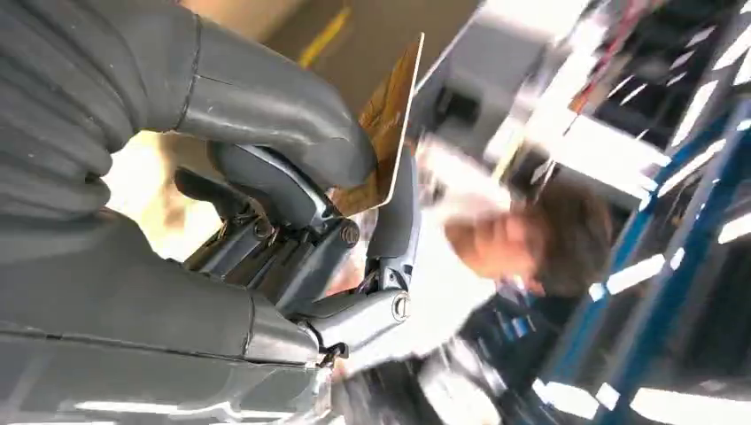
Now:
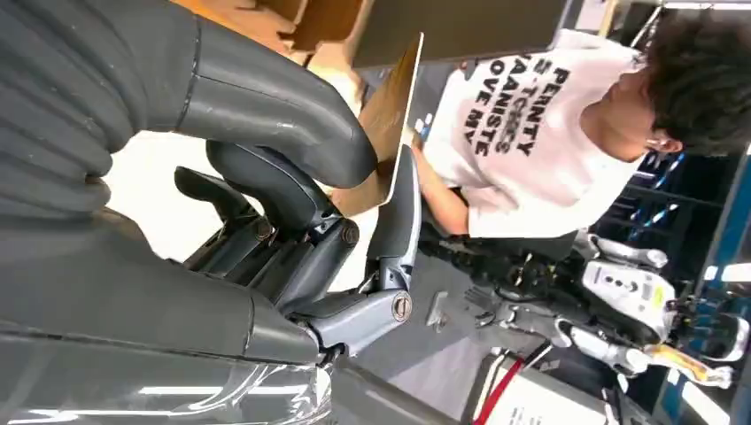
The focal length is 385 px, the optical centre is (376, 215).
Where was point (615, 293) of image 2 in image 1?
[448, 407]
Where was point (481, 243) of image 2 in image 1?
hidden
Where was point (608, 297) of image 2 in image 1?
[442, 410]
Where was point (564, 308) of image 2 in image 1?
[400, 411]
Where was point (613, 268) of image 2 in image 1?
[453, 382]
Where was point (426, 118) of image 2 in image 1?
hidden
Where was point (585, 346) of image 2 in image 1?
out of view
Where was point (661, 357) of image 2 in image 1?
out of view
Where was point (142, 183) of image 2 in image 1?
out of view
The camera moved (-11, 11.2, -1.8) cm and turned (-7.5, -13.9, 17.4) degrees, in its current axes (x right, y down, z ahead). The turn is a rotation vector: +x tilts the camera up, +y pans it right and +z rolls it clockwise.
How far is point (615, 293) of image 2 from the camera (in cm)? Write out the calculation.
In image 1: (448, 407)
Lens distortion: small
Corrected for the turn = (448, 407) rotated by (7.5, 13.9, -17.4) degrees = (594, 318)
Shift in y = 318 − 293 = 25 px
Pixels from centre = 318 − 215 = 103 px
Depth = (focal length × move down − pixels from centre × move ahead) ÷ shift = (385 × 11.2 − 103 × (-1.8)) ÷ 25 = (4312 − (-185.4)) ÷ 25 = 4497.4 ÷ 25 = 179.9 cm
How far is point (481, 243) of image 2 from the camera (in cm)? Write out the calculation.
In image 1: hidden, so can't triangulate
Depth by eye ≈ 209.5 cm
